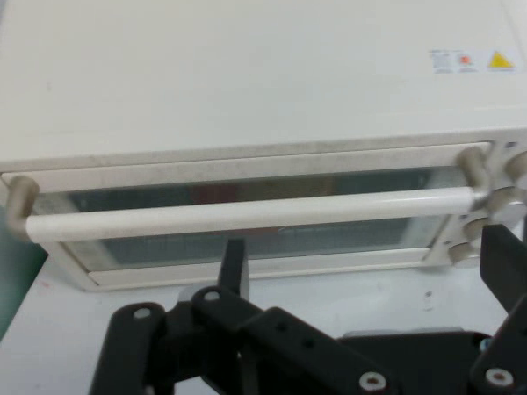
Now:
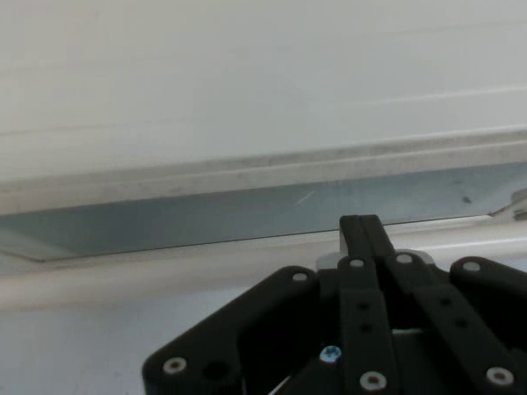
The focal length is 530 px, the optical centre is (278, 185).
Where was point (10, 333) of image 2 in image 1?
[51, 339]
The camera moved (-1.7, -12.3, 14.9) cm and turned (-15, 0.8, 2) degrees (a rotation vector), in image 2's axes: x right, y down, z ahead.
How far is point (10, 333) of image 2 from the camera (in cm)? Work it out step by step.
In image 1: (51, 339)
Lens distortion: small
Without the rotation = (51, 339) rotated by (15, -0.8, -2) degrees = (55, 204)
Shift in y = 204 - 333 = -129 px
Pixels from centre = 204 - 185 = 19 px
Depth = (focal length * move down - pixels from centre * move ahead) / shift = (530 * (-12.3) - 19 * 14.9) / (-129) = (-6519 - 283.1) / (-129) = -6802.1 / (-129) = 52.7 cm
